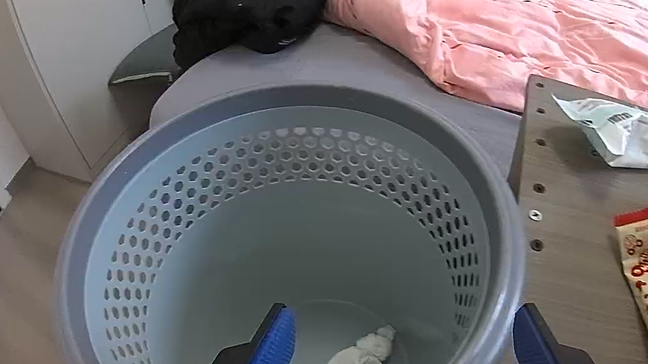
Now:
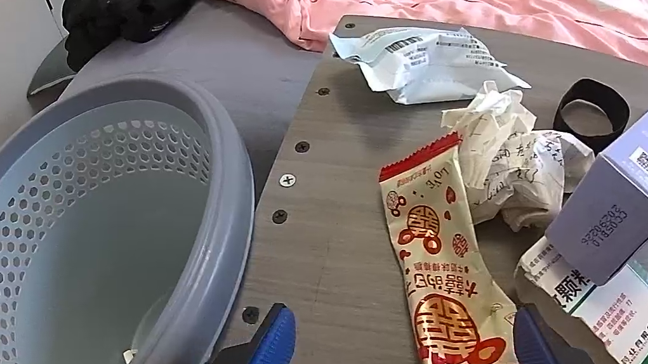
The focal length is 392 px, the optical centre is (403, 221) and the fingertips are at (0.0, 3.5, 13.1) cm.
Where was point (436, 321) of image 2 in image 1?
out of view
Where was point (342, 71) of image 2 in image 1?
[551, 127]
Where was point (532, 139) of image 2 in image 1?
out of view
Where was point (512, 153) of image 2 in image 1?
out of view
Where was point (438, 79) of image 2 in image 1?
[633, 149]
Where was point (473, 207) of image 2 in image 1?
out of view
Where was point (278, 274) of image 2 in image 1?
[541, 292]
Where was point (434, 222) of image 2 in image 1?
out of view
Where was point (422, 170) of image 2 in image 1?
out of view
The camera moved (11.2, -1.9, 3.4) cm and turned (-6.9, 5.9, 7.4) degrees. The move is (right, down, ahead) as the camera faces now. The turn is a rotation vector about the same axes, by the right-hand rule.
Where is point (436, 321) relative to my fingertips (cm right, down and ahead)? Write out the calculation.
Match in image 1: out of view, so can't triangulate
Estimated depth ≈ 14.6 cm
Right of the camera = (x - centre x) · depth / focal length = (436 - 403) · 14.6 / 392 = 1.2 cm
Down from the camera = (y - centre y) · depth / focal length = (321 - 221) · 14.6 / 392 = 3.7 cm
Offset = (right, down, depth) - fingertips = (1.2, 3.7, 14.6) - (0.0, 3.5, 13.1) = (1.2, 0.2, 1.5) cm
If I closed now, would that point be between the fingertips? maybe
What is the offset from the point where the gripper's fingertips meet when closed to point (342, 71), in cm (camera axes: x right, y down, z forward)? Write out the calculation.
Match in image 1: (551, 127)
Lens distortion: too large to triangulate
Estimated depth ≈ 24.6 cm
Right of the camera ≈ -4.1 cm
Down from the camera ≈ -10.1 cm
Offset = (right, down, depth) - fingertips = (-4.1, -10.1, 24.6) - (0.0, 3.5, 13.1) = (-4.1, -13.6, 11.5) cm
If I closed now, would that point be between the fingertips? no
